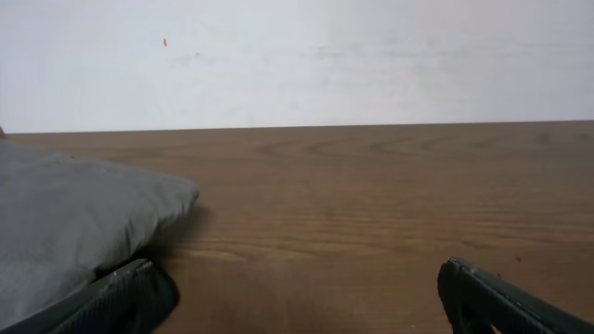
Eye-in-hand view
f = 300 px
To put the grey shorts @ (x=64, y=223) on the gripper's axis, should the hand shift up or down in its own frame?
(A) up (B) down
(B)
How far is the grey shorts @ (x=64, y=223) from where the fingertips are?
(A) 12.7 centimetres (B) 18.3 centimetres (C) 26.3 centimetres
(B)
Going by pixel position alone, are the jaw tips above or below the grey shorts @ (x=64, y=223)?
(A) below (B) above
(A)
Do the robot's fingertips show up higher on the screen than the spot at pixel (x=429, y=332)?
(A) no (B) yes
(B)
